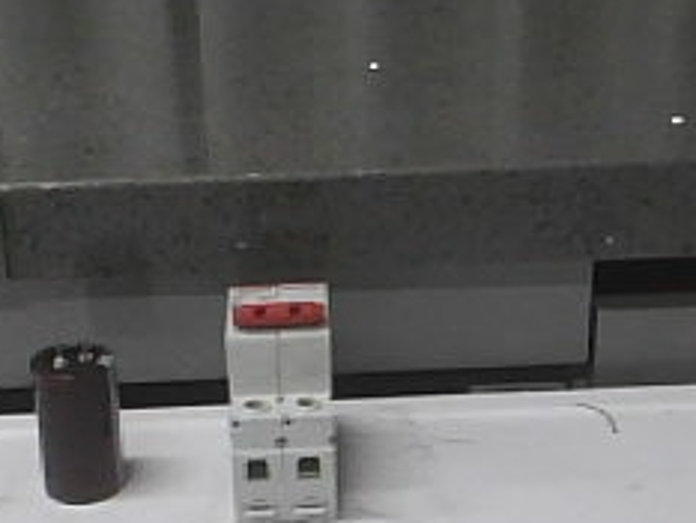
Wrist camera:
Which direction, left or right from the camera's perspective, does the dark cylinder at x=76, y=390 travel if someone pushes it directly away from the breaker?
Left
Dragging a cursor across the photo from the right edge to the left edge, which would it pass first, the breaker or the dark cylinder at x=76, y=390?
The breaker
